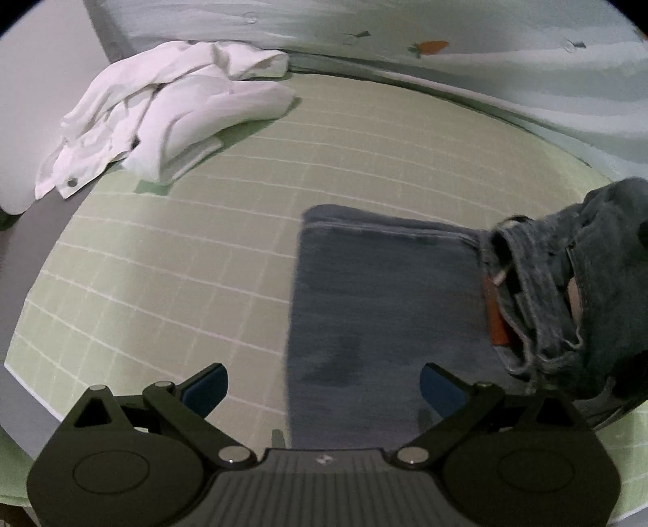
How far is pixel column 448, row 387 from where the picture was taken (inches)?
4.2in
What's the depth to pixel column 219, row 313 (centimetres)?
25.8cm
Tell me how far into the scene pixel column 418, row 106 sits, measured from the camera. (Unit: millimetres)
444mm
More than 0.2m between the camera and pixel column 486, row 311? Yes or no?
Yes
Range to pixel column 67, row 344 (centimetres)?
23.2cm
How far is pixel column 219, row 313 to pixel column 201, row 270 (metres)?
0.051m
